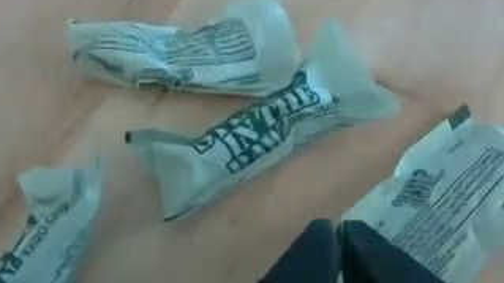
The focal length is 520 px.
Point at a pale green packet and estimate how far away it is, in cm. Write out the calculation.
Pixel: (332, 98)
Edge pixels: (150, 170), (364, 65)
Span in pixels = sqrt((364 - 150)**2 + (170 - 65)**2) = 238 px
Actual span ~ 5.5 cm
Distance = focal length * actual span / span in pixels = 520 * 5.5 / 238 = 12.0 cm
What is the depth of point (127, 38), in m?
0.120
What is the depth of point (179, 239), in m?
0.112
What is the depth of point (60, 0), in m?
0.137
